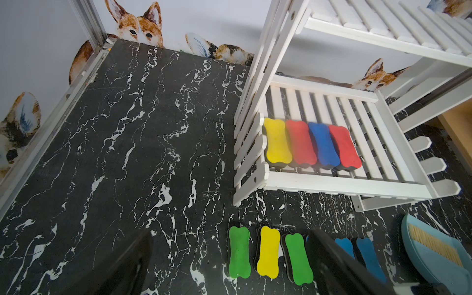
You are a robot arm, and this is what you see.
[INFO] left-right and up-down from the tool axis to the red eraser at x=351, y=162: Right by 17.5 cm / down by 4.2 cm.
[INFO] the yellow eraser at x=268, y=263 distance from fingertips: 24.3 cm.
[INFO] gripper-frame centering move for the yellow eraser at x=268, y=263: Right by 6.4 cm / down by 21.1 cm.
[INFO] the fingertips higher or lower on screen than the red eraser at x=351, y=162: Lower.
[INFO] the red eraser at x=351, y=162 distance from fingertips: 22.8 cm.
